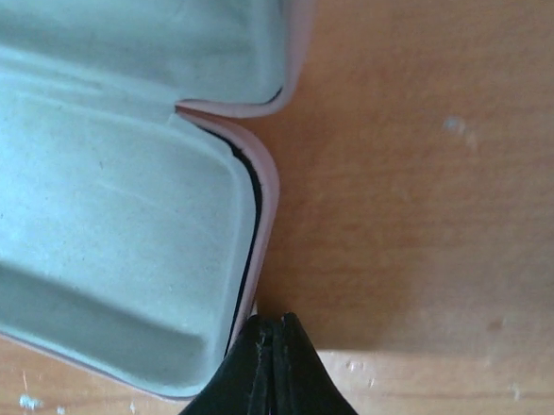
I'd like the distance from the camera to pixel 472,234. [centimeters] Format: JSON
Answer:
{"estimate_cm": 8.2}
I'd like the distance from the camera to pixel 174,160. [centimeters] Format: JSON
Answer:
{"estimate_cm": 8.6}
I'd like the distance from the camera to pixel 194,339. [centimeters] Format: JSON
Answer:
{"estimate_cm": 9.9}
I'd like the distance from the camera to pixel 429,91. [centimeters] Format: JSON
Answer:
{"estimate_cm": 7.6}
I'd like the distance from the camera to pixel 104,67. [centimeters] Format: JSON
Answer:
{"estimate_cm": 8.2}
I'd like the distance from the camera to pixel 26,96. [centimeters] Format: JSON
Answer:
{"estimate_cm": 8.8}
